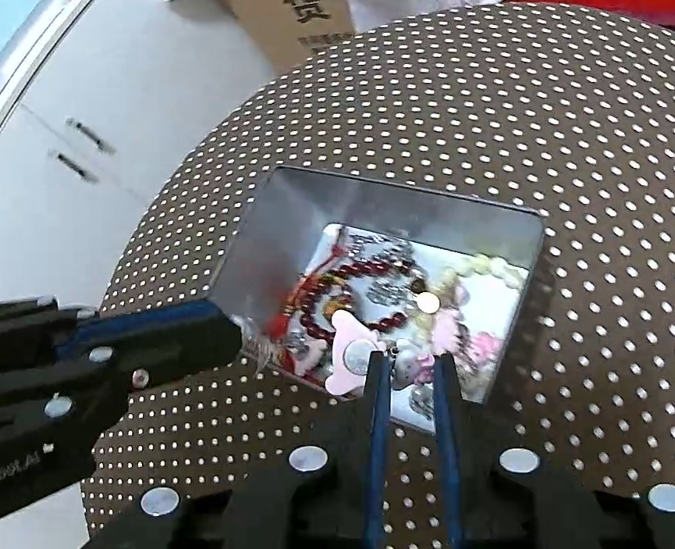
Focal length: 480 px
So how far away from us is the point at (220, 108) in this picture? approximately 44.0 inches
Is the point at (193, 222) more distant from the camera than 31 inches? no
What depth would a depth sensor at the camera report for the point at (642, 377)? approximately 7.3 inches
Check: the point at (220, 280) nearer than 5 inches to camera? no
